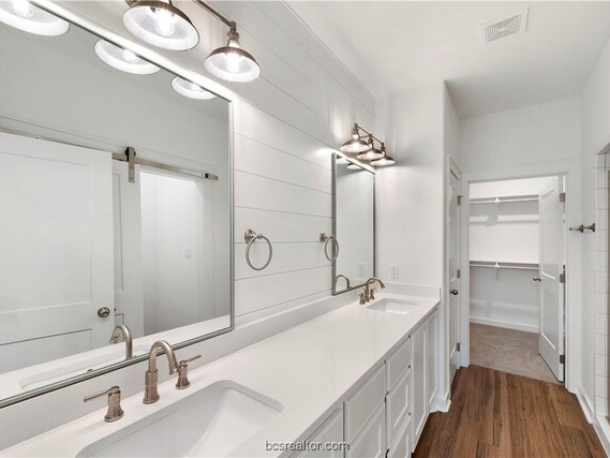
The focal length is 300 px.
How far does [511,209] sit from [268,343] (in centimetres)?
428

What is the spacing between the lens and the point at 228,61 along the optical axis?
3.95ft

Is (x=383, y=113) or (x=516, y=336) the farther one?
(x=516, y=336)

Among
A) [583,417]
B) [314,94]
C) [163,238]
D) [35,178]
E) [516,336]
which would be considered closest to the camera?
[35,178]

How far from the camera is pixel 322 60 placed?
2029 mm

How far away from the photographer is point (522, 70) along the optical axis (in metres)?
2.34

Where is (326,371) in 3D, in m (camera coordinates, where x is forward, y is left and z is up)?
(1.19, -0.08, -0.56)

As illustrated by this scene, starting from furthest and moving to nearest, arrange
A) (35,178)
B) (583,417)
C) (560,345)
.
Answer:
(560,345), (583,417), (35,178)

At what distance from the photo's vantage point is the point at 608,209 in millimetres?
2119

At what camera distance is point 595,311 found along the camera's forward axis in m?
2.20

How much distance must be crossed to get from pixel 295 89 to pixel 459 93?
1790 millimetres

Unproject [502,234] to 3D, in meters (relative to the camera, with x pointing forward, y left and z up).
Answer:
(4.36, -2.87, -0.08)

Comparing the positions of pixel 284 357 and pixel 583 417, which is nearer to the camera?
pixel 284 357

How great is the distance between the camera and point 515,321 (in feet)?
14.1

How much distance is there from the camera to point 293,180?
5.90 ft

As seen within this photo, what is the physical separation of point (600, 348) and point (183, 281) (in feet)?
9.31

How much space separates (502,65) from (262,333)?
259 cm

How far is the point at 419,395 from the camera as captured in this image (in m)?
1.98

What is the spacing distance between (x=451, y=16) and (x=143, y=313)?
7.42 ft

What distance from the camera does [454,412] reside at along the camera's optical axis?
2.43m

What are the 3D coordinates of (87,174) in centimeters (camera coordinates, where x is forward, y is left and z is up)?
(96, 69, 17)

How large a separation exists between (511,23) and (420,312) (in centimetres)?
190

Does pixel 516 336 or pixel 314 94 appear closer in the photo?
pixel 314 94
